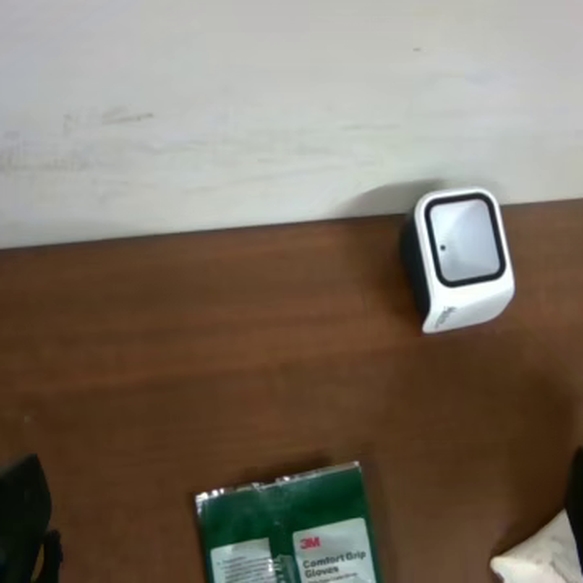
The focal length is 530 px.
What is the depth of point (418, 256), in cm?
50.4
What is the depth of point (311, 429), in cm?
48.7
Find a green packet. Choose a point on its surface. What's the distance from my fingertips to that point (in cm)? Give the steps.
Where the fingertips would meet: at (307, 480), depth ~ 9.5 cm
Green packet: at (285, 528), depth ~ 43.8 cm
Forward = object depth - fingertip depth = 43.8 - 9.5 = 34.3 cm
Right of the fingertips ~ -2.2 cm
Down from the fingertips ~ 16.2 cm
Total distance = sqrt(forward**2 + right**2 + down**2) = sqrt(34.3**2 + (-2.2)**2 + 16.2**2) = 38.0 cm
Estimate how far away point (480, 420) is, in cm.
51.0
